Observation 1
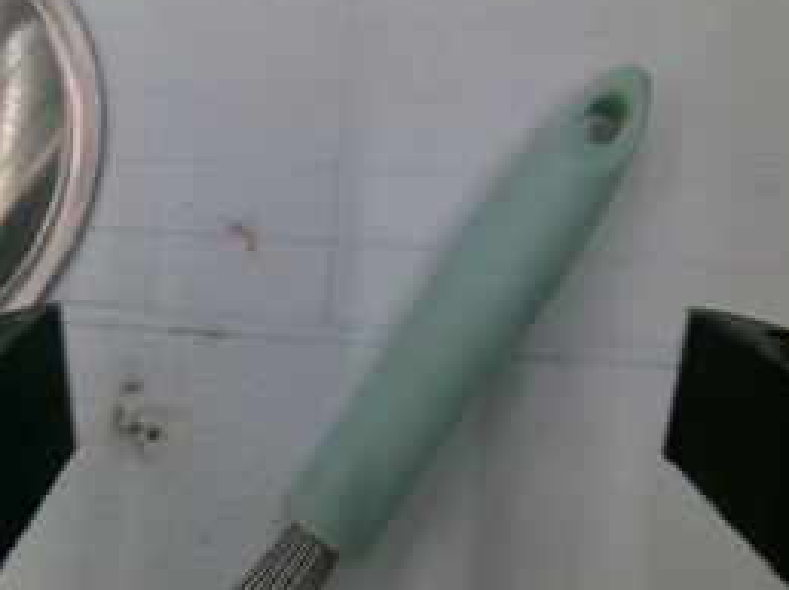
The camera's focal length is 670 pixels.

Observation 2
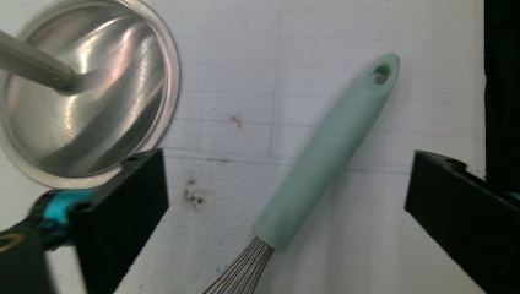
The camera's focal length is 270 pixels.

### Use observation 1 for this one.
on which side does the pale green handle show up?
right

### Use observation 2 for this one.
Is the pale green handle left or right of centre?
right

